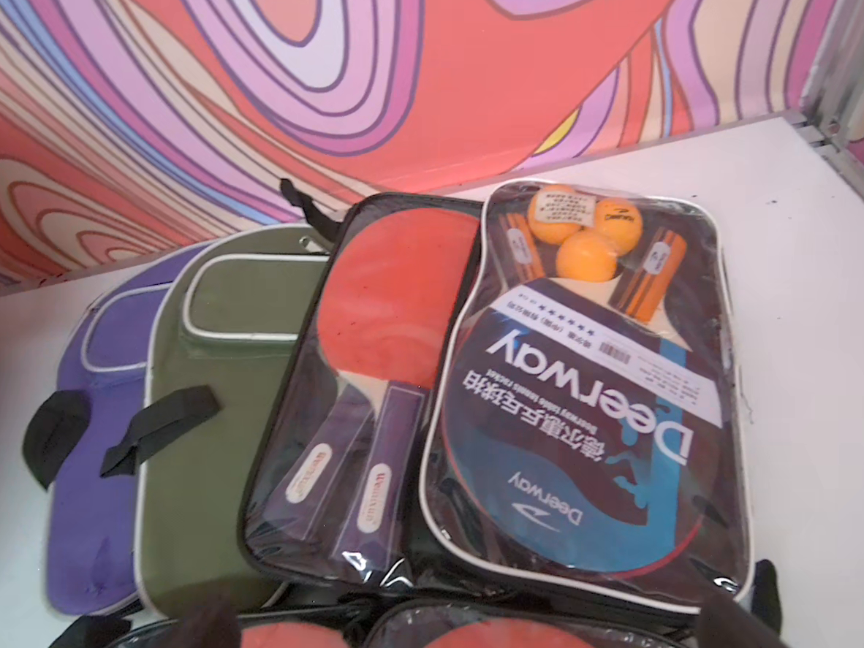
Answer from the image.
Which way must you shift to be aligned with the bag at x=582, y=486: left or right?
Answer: Right.
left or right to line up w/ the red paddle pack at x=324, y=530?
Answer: Left.
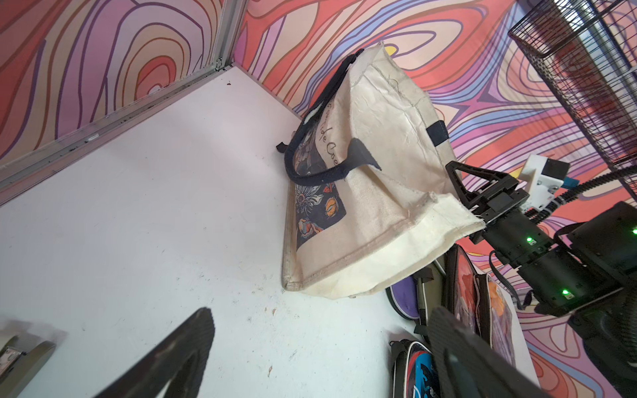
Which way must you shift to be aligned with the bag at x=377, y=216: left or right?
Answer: Right.
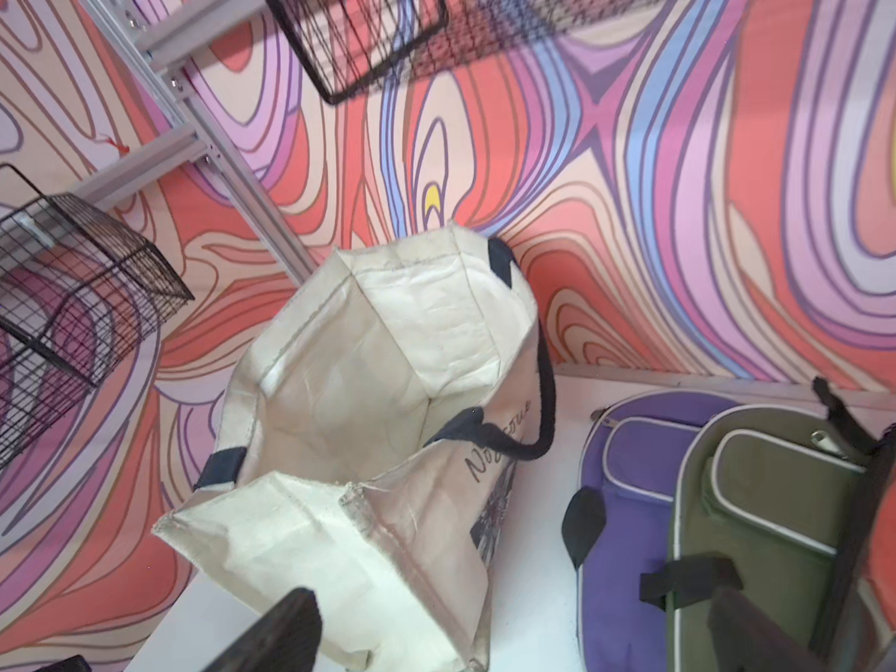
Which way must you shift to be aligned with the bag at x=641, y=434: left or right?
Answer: Right.
